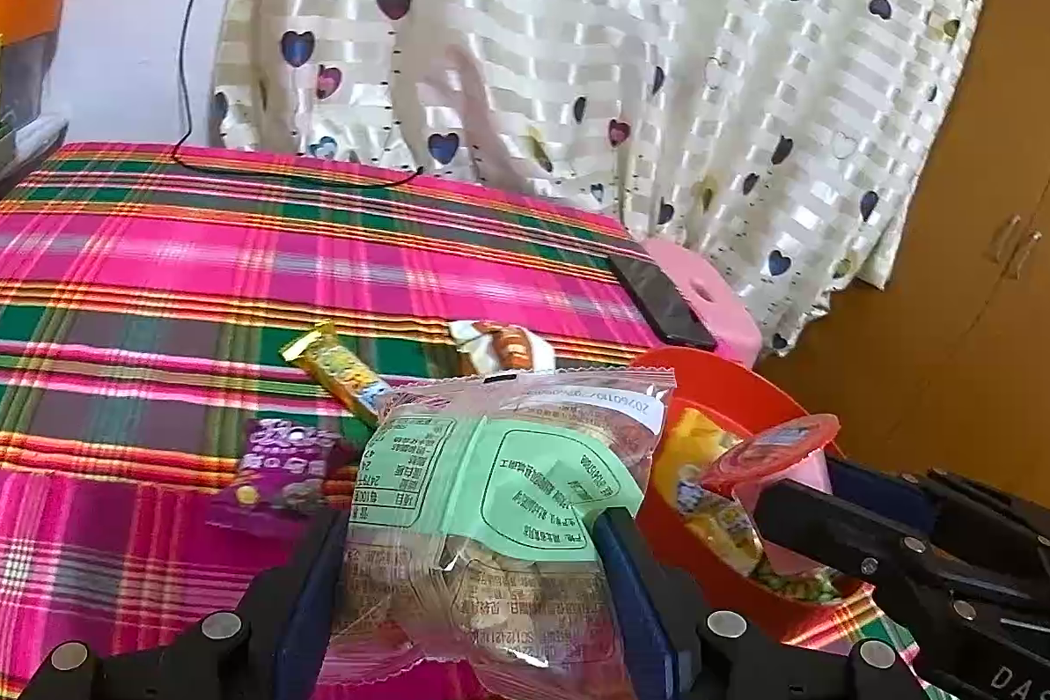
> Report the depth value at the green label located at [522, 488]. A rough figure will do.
Depth: 4 in.
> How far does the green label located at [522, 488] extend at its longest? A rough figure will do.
My estimate is 2 in.
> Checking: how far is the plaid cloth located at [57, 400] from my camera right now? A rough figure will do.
Depth: 9 in.
